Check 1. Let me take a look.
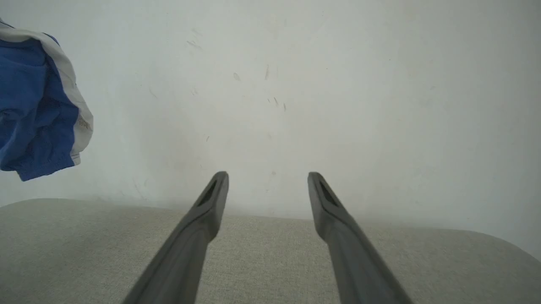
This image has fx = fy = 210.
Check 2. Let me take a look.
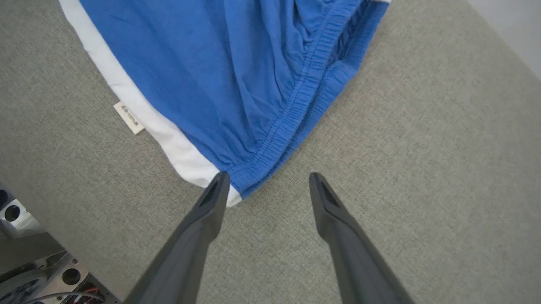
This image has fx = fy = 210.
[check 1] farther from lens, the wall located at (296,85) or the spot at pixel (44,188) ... The spot at pixel (44,188)
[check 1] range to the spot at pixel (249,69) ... 404 millimetres
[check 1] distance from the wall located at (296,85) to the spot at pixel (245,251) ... 305 millimetres
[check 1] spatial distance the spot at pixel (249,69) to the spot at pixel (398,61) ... 269 millimetres
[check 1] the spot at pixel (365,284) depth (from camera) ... 56 millimetres
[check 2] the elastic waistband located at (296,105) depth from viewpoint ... 144 millimetres
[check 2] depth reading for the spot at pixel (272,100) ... 145 millimetres
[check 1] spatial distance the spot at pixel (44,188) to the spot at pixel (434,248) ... 1062 millimetres
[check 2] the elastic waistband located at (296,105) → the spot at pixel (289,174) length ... 52 millimetres
